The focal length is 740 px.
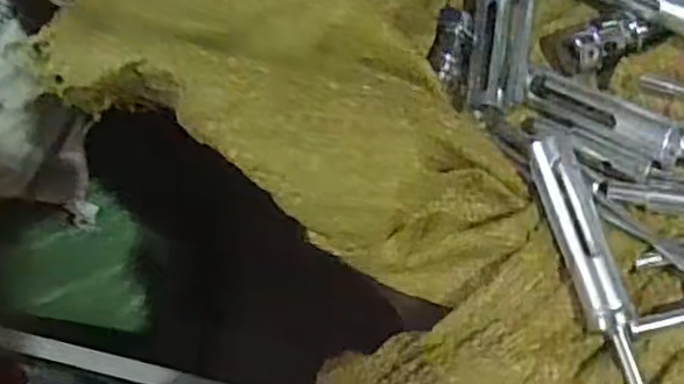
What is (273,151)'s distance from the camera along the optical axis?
265 mm

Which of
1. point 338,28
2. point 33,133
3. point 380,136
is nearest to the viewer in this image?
point 380,136

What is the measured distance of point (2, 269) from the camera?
2.280ft

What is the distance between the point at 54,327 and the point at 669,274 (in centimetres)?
63.4

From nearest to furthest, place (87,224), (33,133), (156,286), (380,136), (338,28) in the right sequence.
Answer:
(380,136) → (338,28) → (33,133) → (87,224) → (156,286)

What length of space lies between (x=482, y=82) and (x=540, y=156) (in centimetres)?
4.8

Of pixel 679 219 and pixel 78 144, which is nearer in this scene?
pixel 679 219

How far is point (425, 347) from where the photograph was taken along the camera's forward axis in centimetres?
27.3

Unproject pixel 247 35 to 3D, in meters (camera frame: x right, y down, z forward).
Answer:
(-0.036, -0.061, 0.296)

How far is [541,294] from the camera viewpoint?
271 mm

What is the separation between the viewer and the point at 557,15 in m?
0.332

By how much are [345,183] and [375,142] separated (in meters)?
0.019

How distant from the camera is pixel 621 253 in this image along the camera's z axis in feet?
0.921

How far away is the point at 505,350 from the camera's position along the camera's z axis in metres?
0.268

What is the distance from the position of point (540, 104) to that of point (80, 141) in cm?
43.0

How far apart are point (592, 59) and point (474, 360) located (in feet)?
0.448

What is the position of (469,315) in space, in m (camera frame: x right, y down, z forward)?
(0.047, 0.046, 0.270)

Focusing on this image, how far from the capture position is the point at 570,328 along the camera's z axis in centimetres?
27.2

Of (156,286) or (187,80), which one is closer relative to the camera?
(187,80)

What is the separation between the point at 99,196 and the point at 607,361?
21.53 inches

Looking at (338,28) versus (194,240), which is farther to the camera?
(194,240)

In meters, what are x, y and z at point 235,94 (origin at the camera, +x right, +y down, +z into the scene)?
(-0.036, -0.033, 0.263)

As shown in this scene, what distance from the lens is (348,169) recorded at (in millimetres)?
264
